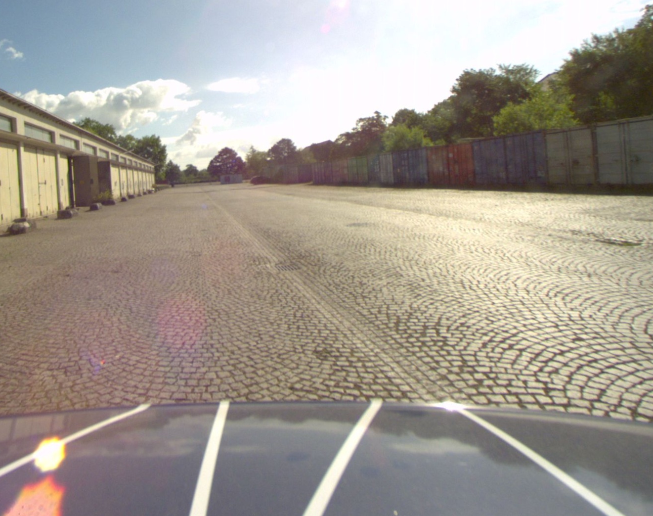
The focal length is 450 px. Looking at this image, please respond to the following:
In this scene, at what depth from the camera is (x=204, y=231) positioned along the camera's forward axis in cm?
1419

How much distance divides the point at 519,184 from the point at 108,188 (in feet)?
97.3

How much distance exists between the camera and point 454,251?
32.2 ft

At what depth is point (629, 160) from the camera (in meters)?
19.2

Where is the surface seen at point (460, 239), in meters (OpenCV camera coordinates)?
(2.86, -0.52, 11.27)

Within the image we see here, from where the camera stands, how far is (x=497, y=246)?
1029cm

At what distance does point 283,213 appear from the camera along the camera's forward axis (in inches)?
785

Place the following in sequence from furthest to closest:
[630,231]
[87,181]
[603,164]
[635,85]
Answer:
[635,85] → [87,181] → [603,164] → [630,231]

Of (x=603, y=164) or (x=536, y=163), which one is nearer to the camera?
(x=603, y=164)

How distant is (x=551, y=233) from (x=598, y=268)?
3.94 metres

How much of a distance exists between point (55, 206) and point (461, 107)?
51.5 meters

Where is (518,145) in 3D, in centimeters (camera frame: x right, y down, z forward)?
(901, -573, 2415)

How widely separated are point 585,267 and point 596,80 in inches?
1719

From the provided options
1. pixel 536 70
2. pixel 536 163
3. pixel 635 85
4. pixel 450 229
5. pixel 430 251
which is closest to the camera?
pixel 430 251

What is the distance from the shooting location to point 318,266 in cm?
889

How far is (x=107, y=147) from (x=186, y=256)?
34680 mm

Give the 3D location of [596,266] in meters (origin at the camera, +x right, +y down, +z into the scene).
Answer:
(4.06, 0.01, 8.38)

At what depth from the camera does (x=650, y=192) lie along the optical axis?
61.7 ft

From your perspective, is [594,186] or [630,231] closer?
[630,231]

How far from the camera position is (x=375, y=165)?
39973 mm

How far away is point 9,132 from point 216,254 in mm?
14372

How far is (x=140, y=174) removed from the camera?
206 feet

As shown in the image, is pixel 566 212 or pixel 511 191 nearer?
pixel 566 212
